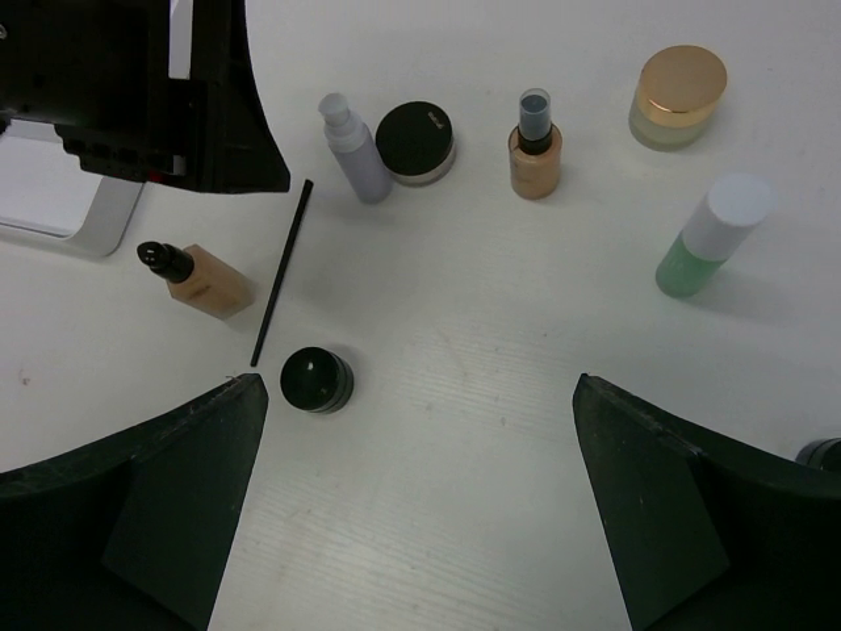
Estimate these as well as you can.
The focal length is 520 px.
The tan compact seen at x=677, y=96 doesn't move. Which way, right or left, does the small black pot seen at x=316, y=379 need to travel in the image to reach it? Answer in JSON.

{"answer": "right"}

From the gripper, is the green-white bottle seen at x=710, y=237 toward the left or right edge of the image? Answer in JSON.

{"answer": "right"}

To get to the green-white bottle seen at x=710, y=237, what vertical direction in the photo does the small black pot seen at x=316, y=379 need to move in? Answer in JSON.

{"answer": "up"}

